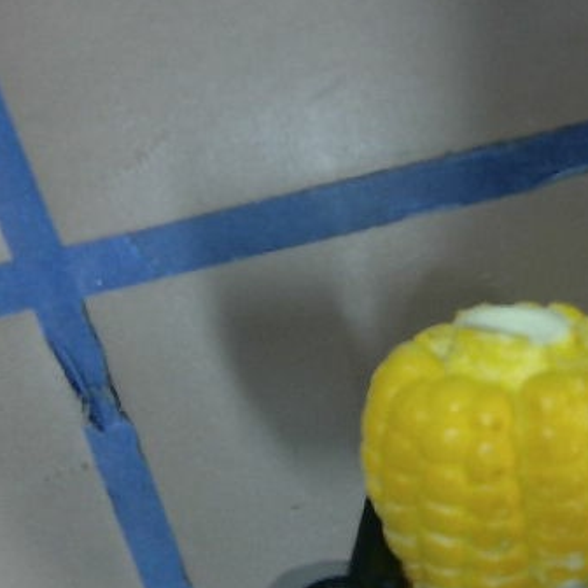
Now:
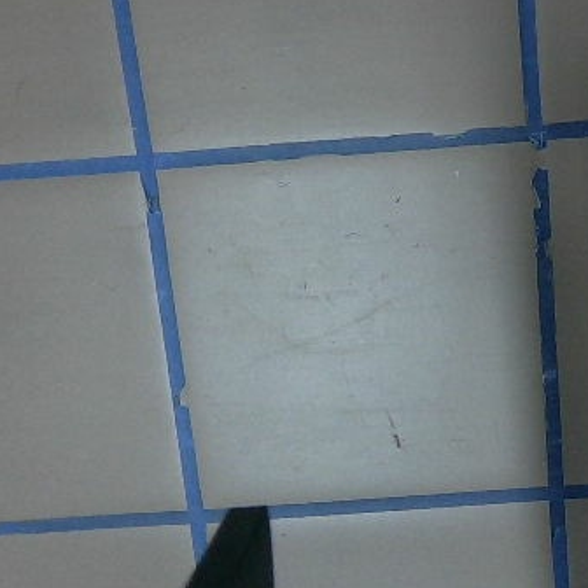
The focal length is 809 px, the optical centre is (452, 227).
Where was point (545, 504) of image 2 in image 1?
out of view
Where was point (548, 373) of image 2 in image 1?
out of view
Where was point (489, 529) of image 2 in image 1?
out of view
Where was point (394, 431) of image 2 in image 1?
out of view
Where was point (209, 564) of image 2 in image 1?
on the gripper
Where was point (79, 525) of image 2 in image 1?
out of view
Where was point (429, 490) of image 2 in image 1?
out of view
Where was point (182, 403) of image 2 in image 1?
out of view
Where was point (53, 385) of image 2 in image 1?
out of view
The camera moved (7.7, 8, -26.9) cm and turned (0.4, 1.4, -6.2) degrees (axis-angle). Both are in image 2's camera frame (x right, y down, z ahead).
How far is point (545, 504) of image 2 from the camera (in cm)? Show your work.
In image 1: out of view, so can't triangulate
Depth by eye ≈ 53.7 cm
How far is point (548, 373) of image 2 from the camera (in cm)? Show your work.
In image 1: out of view, so can't triangulate
Depth by eye ≈ 51.9 cm
